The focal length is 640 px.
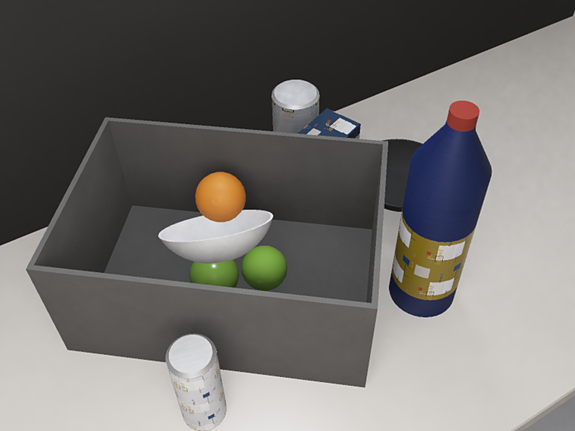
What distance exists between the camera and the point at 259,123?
1.516m

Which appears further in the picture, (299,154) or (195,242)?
(299,154)

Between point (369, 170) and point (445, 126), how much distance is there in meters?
0.208

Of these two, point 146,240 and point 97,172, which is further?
point 146,240

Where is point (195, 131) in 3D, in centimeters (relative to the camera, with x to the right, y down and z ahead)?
(-12.2, -11.2, 85.7)

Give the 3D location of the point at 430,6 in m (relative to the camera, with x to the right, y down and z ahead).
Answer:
(0.346, -0.507, 1.561)

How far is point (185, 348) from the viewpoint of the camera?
67.2 centimetres

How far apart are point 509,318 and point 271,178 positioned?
37.0 centimetres

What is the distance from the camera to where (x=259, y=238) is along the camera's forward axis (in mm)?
791

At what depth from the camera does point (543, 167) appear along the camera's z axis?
103.8 centimetres

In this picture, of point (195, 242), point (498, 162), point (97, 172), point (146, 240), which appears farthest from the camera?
point (498, 162)

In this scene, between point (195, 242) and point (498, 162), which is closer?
point (195, 242)

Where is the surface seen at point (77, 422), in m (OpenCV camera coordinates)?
(-0.248, 0.244, 0.759)

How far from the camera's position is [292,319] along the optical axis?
0.695 m

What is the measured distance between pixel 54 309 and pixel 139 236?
0.710 ft

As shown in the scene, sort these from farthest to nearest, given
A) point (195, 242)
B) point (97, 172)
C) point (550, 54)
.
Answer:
1. point (550, 54)
2. point (97, 172)
3. point (195, 242)

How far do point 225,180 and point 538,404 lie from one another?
0.471 meters

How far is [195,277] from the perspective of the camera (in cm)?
83.4

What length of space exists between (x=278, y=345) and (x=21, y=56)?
28.20 inches

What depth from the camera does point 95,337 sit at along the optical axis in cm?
78.9

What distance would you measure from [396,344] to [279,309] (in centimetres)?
21.3

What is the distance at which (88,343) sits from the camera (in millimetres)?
802

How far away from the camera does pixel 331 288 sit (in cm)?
88.0
